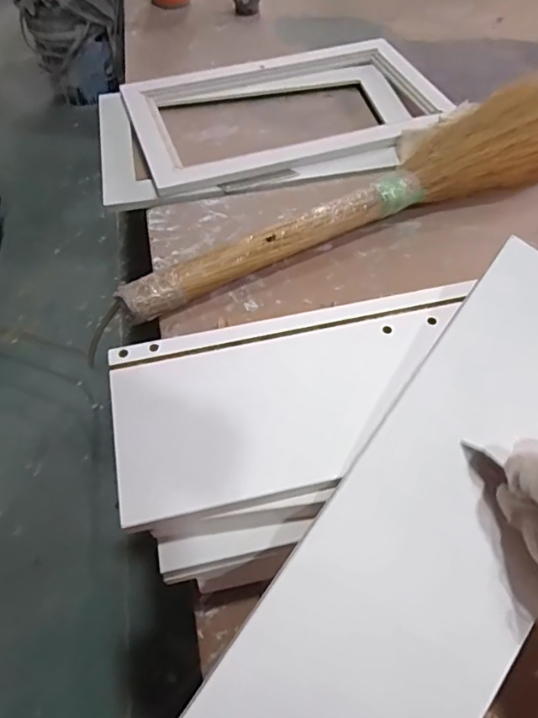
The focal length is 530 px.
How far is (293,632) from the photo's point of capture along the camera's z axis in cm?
27.3

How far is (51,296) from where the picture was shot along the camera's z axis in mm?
1614

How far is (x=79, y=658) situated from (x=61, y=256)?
45.06 inches

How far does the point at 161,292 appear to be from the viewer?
0.518m

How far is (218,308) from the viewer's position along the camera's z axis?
1.785ft

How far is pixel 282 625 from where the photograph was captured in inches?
10.73

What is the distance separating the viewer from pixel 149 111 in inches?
28.72

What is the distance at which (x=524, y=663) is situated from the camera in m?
0.360

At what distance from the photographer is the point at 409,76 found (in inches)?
30.33

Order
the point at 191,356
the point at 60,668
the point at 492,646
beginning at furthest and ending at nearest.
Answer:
the point at 60,668 → the point at 191,356 → the point at 492,646

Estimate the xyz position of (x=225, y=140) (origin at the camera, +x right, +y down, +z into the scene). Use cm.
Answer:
(-5.9, -29.8, 72.0)

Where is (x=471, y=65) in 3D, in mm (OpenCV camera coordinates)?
(320, -463, 833)

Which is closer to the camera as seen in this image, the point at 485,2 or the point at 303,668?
the point at 303,668

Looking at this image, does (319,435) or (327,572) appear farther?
(319,435)

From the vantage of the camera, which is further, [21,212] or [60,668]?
[21,212]

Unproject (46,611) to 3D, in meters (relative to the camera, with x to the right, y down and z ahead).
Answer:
(-0.487, 0.553, 1.153)

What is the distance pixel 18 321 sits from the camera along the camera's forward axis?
1546 mm

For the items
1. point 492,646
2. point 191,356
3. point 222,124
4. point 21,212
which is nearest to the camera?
point 492,646

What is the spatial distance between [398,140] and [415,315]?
15.73 inches

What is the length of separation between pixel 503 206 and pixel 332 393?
16.77 inches

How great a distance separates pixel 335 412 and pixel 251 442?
0.180ft

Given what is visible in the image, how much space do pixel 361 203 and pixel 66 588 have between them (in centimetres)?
107.1

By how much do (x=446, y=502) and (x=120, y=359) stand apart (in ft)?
0.712
